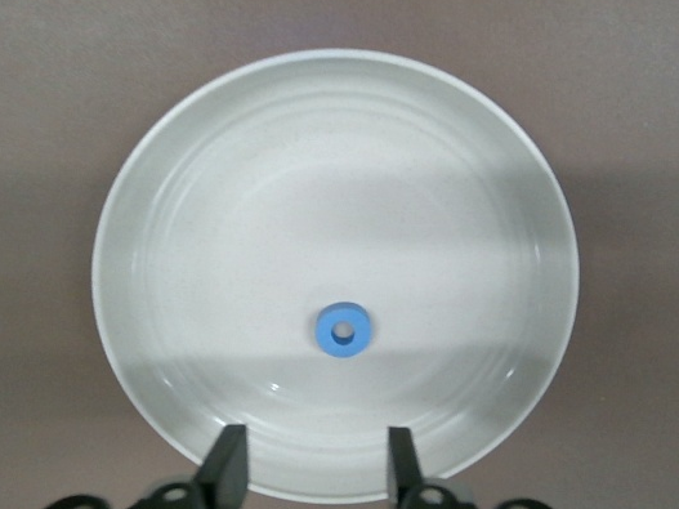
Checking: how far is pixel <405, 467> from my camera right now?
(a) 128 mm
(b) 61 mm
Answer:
a
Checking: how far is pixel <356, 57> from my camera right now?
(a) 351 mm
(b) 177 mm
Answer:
b
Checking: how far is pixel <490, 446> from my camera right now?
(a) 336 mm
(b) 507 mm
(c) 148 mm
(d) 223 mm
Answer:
d
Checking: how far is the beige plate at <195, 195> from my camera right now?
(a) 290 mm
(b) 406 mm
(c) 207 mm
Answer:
c
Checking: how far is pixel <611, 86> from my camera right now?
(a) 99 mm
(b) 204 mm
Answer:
b
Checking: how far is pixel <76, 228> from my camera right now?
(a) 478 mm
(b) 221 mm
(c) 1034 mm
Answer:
b
